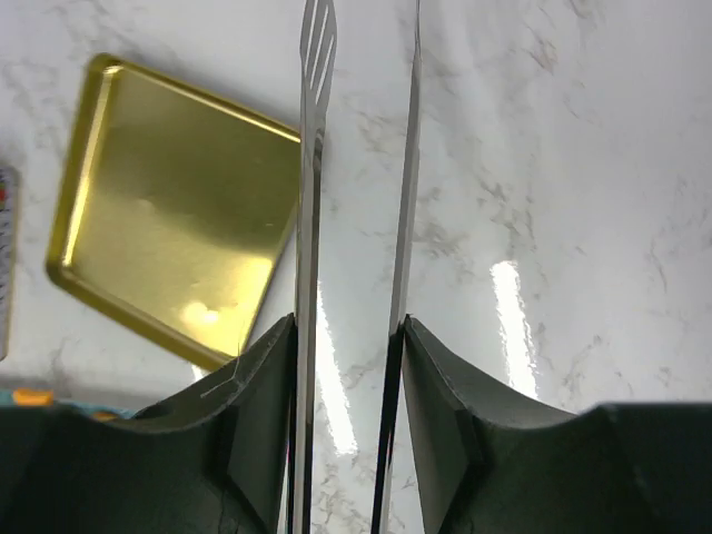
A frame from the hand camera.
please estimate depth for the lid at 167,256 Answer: 31.2 centimetres
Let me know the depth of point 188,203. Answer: 30.3 centimetres
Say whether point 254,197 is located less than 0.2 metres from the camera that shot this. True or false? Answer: false
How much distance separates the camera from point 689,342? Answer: 24.0 centimetres
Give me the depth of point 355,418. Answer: 29.6 centimetres
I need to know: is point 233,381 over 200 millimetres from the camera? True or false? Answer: false
